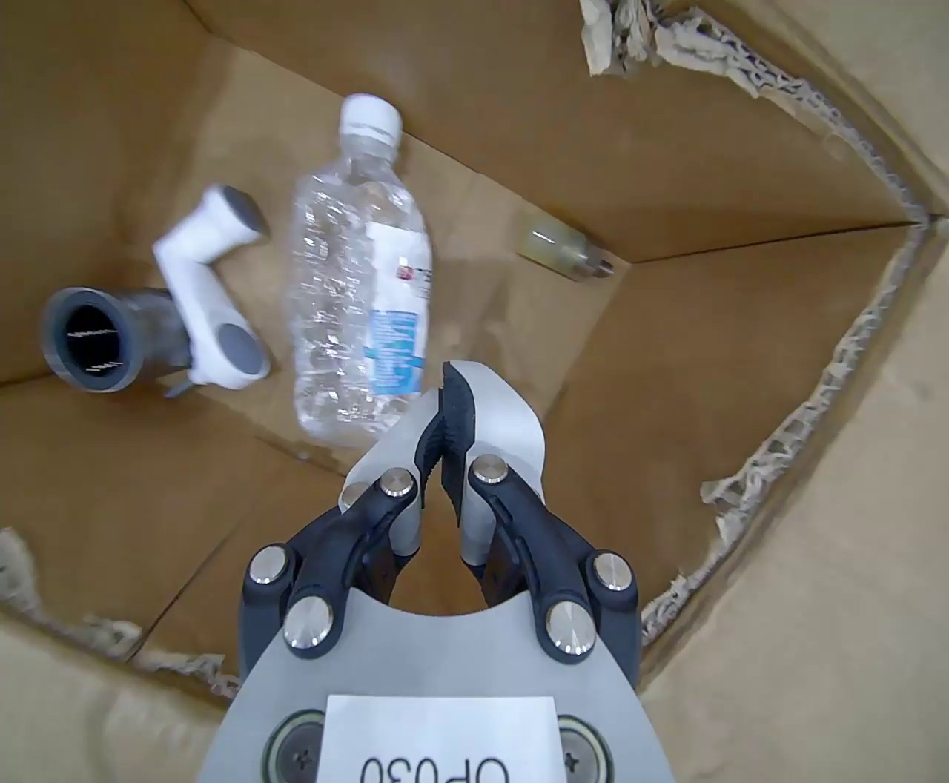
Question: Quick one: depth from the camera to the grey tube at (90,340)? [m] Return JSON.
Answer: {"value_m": 0.171}

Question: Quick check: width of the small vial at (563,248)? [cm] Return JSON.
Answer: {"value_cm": 2.7}

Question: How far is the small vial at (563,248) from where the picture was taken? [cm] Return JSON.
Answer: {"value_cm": 20.3}

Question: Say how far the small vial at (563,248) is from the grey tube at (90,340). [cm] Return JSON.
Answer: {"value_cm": 25.1}

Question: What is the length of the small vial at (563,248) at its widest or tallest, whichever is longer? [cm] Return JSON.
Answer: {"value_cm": 6.6}

